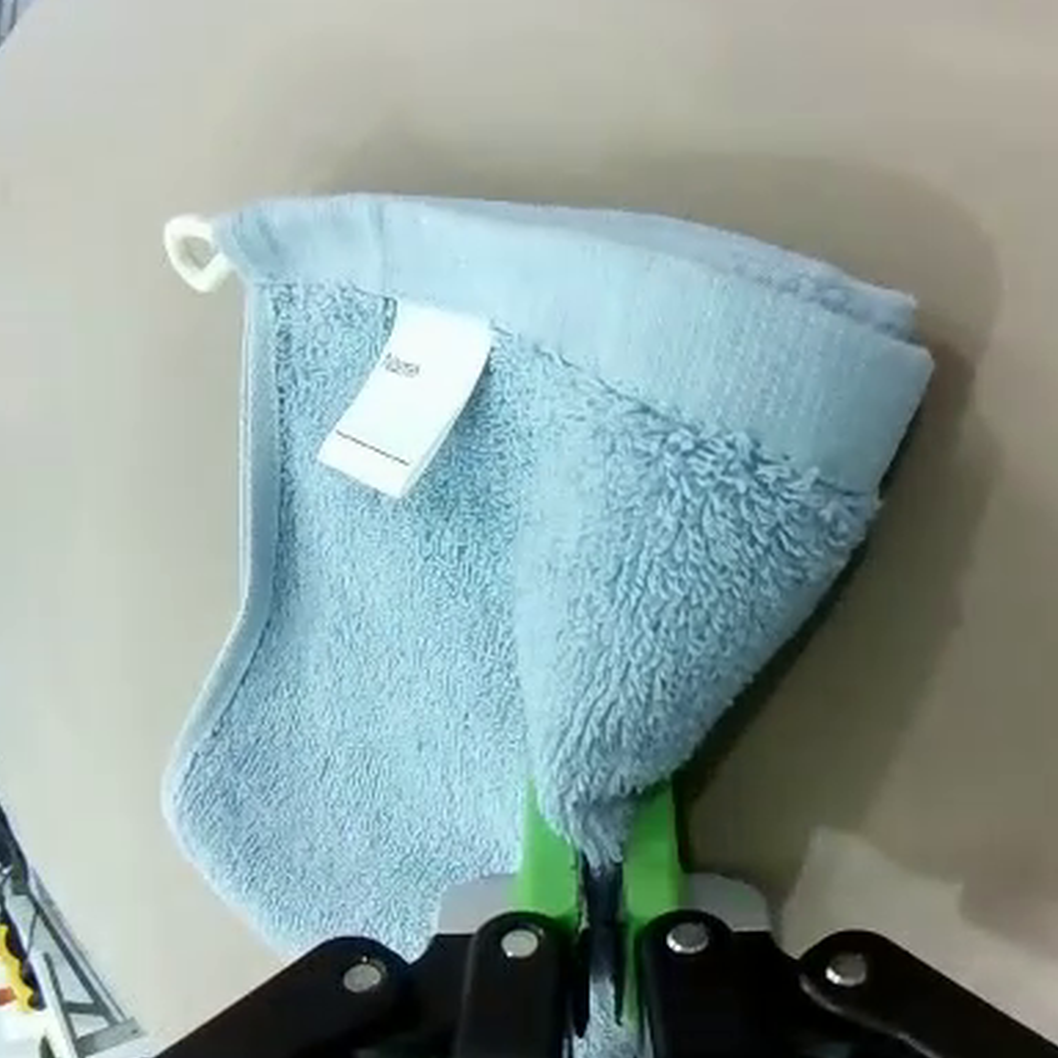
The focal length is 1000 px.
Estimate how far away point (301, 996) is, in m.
0.095
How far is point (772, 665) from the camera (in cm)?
15.2
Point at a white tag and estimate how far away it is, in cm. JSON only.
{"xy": [389, 433], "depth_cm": 17.8}
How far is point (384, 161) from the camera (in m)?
0.204
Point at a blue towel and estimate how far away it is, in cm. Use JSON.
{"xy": [646, 494], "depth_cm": 13.6}
